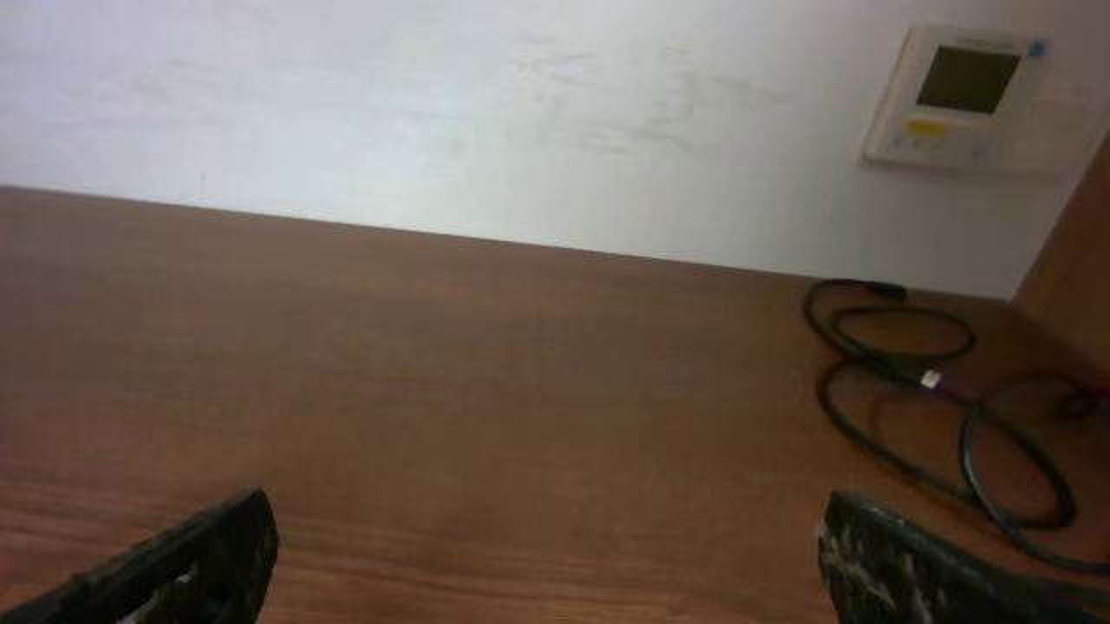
Input: how big is the small screen lengthwise
I need it in cm.
Output: 7.9
